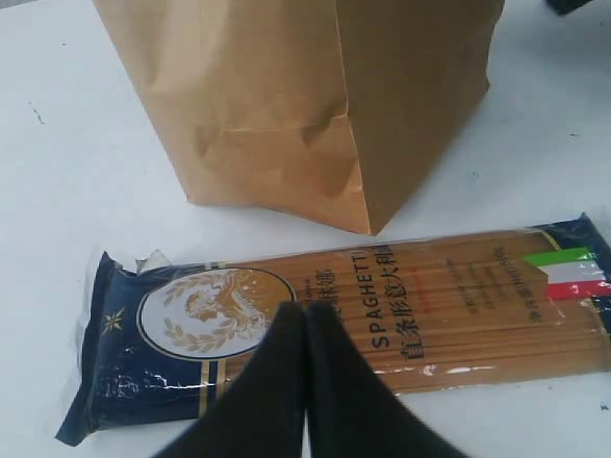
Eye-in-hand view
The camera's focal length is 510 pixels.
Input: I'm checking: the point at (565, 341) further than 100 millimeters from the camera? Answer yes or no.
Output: Yes
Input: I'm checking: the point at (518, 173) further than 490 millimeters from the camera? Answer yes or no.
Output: No
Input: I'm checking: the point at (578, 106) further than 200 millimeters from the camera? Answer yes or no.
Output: Yes
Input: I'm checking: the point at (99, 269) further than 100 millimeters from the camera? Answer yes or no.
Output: Yes
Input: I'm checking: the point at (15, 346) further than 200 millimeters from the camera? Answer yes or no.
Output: Yes
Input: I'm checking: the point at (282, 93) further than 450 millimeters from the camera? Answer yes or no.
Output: No
